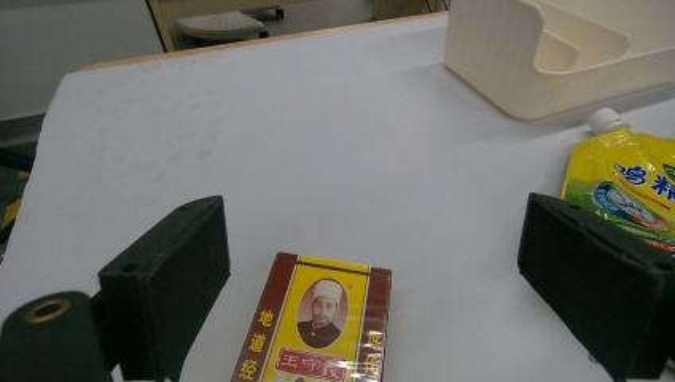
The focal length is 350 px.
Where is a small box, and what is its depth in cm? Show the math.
Position in the image: (316, 341)
Edge pixels: (253, 316), (386, 329)
Apparent size = √((386 − 253)² + (329 − 316)²) = 134 px
Actual size ≈ 5.8 cm
Depth = focal length × actual size / apparent size = 350 × 5.8 / 134 = 15.1 cm
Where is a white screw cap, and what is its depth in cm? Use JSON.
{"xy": [605, 120], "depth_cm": 27.0}
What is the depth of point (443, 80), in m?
0.347
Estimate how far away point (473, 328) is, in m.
0.174
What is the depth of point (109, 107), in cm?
30.9
